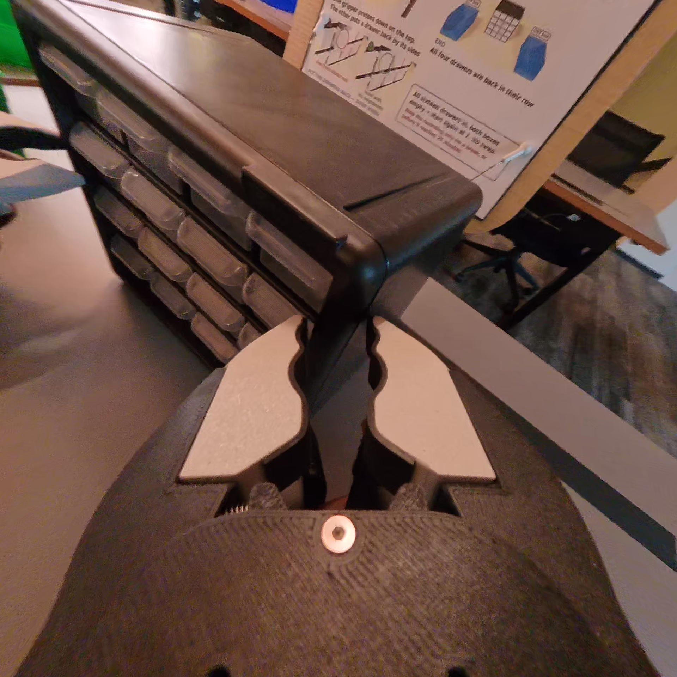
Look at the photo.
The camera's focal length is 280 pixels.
Between the point at (261, 16) and the point at (595, 360), the one that lies farther from the camera is the point at (595, 360).
The camera is separated from the point at (653, 18) by twenty centimetres.
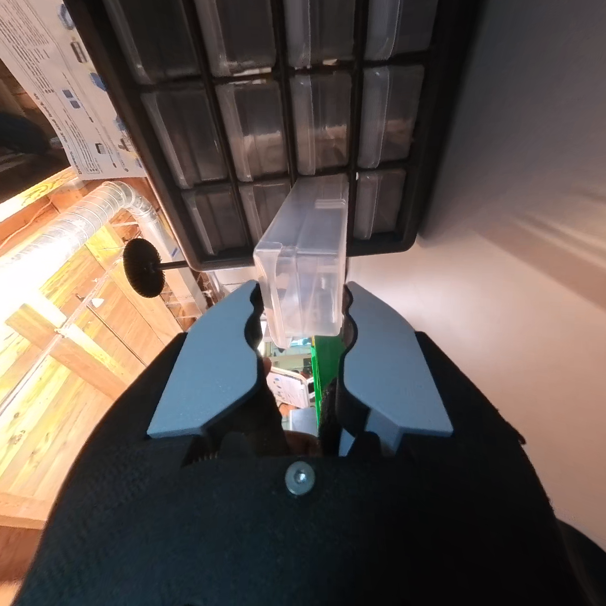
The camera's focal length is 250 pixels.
Between the black cabinet at (408, 218) and the point at (364, 363), the one that lies farther from the camera is the black cabinet at (408, 218).
The camera is separated from the printed sheet at (65, 82) by forty-five centimetres.
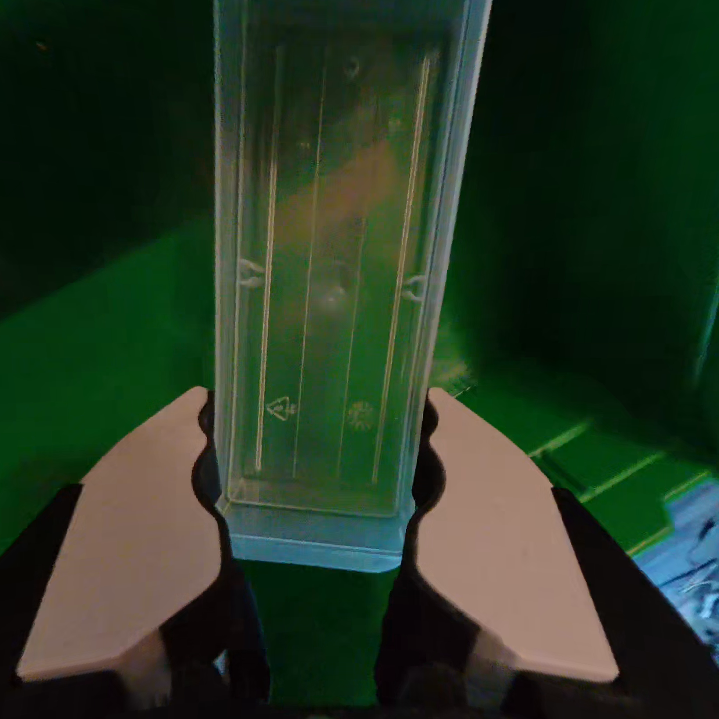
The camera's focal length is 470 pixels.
Between the point at (277, 579) and the point at (671, 540), the one that lies farther from the camera is the point at (671, 540).
The camera is separated from the point at (532, 485) by nine centimetres.
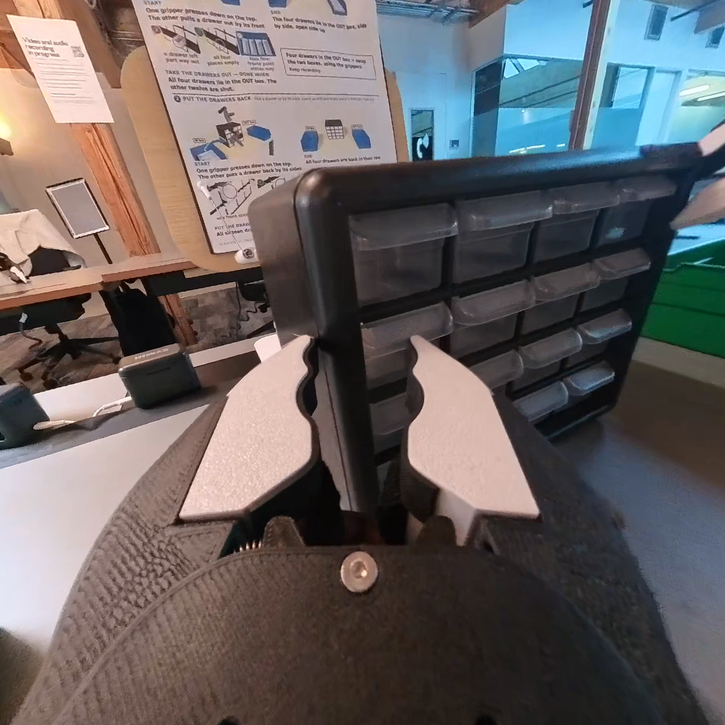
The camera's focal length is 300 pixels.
Between the point at (460, 91) and the tabletop at (647, 490), the one that lies farther from the camera is the point at (460, 91).
The camera is separated from the point at (707, 127) by four hundred sixty-six centimetres.
